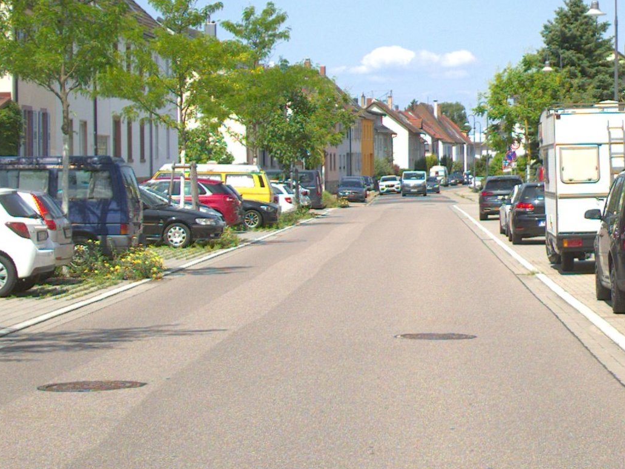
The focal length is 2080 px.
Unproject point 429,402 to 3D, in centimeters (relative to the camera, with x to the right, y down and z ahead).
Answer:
(84, 120, 1488)

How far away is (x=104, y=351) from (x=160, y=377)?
311 centimetres

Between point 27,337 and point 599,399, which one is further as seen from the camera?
point 27,337

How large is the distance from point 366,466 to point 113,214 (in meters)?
24.0

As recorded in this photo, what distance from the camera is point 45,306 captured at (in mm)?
27349

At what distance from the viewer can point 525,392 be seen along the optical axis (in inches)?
616

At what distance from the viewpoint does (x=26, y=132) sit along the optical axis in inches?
2452

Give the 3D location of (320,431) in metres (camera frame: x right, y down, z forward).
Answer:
(0.05, 1.23, 13.03)

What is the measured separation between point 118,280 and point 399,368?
627 inches

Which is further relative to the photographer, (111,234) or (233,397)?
(111,234)

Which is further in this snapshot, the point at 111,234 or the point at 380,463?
the point at 111,234

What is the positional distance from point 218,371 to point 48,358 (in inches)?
90.9

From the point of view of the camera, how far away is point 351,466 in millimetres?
11398

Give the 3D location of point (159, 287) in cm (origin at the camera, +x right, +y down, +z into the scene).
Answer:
(-237, 81, 3236)

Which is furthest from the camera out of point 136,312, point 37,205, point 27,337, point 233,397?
point 37,205

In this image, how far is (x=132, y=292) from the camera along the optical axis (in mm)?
30258

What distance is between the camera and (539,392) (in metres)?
15.7

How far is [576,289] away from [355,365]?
45.4 ft

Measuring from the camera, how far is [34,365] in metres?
18.3

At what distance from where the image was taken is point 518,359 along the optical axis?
18767 mm

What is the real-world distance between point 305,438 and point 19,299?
1618 centimetres

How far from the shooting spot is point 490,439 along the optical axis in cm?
1270

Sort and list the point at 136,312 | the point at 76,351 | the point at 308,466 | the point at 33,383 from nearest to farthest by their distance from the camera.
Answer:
1. the point at 308,466
2. the point at 33,383
3. the point at 76,351
4. the point at 136,312
